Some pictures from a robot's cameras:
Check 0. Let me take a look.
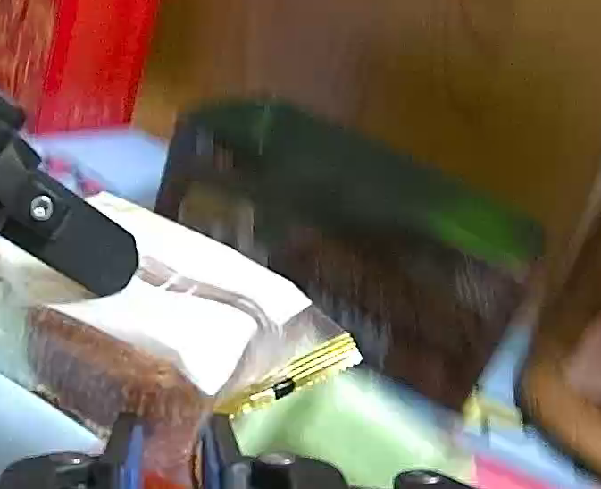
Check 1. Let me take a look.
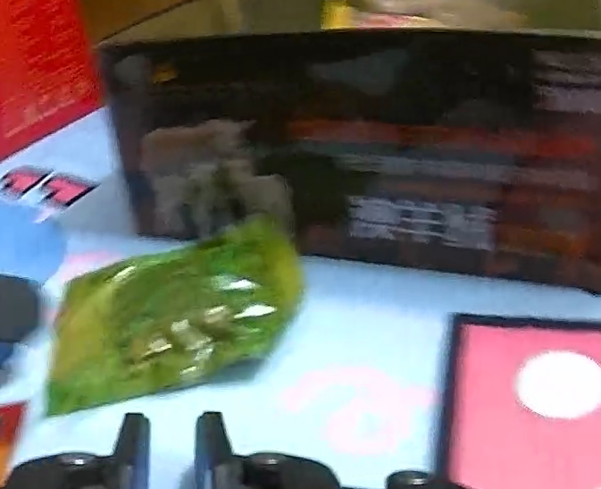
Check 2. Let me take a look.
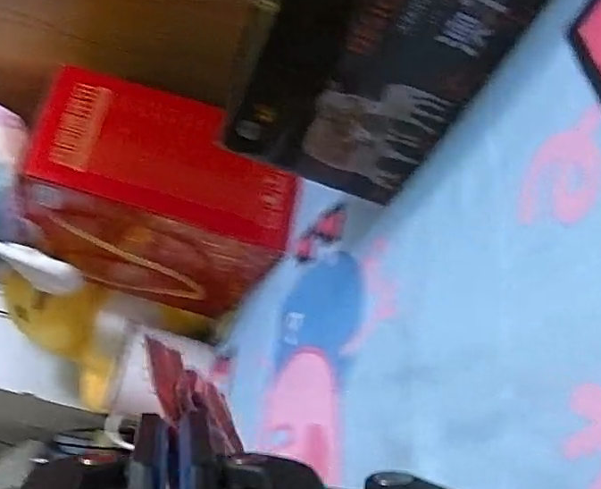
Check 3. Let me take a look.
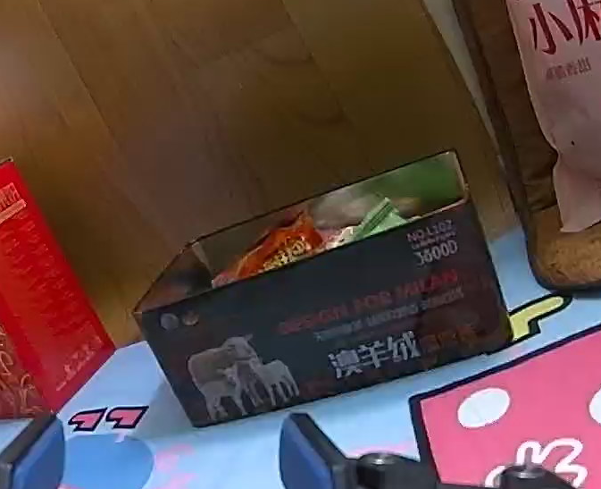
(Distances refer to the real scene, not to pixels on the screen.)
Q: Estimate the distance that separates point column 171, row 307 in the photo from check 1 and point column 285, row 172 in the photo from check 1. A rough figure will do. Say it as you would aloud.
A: Six centimetres.
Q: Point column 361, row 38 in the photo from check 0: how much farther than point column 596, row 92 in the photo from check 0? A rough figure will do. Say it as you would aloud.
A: Seven centimetres.
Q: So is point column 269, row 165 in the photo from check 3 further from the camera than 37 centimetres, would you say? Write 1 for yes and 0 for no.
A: 1
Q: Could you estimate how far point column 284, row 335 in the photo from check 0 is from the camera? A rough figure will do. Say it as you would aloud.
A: Fifteen centimetres.
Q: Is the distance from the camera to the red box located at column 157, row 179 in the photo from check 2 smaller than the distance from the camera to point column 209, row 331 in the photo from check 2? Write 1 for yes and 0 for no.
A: 1
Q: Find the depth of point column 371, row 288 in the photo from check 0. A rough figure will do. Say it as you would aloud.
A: Thirty-three centimetres.
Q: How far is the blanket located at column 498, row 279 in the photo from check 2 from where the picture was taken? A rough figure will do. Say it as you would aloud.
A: Twenty centimetres.
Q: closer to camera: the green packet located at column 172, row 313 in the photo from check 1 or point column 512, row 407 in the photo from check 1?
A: Point column 512, row 407 in the photo from check 1.
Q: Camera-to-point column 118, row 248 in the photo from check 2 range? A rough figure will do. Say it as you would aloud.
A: Fifty-one centimetres.
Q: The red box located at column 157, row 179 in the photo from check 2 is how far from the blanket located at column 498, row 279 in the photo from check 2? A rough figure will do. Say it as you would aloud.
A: Thirty centimetres.
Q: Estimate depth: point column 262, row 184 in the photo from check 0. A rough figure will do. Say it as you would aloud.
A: Thirty-four centimetres.
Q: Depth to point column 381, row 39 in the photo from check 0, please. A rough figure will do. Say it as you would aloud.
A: Forty-six centimetres.
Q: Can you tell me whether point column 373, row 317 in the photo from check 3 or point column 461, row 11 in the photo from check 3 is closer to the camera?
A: Point column 373, row 317 in the photo from check 3.
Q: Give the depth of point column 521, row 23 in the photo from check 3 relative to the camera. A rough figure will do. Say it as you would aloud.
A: Thirty-nine centimetres.
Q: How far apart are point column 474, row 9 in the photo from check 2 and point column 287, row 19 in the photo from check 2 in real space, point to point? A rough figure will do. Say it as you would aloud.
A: Seven centimetres.
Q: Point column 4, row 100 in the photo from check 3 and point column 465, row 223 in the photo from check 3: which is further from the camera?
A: Point column 4, row 100 in the photo from check 3.
